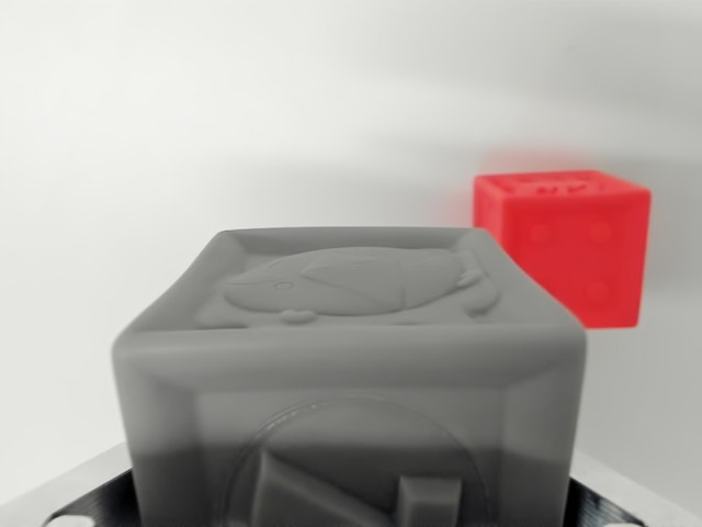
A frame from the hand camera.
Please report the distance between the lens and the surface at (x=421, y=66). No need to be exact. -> 24 cm
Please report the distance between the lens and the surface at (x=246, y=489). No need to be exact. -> 7 cm
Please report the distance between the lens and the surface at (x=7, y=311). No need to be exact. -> 27 cm
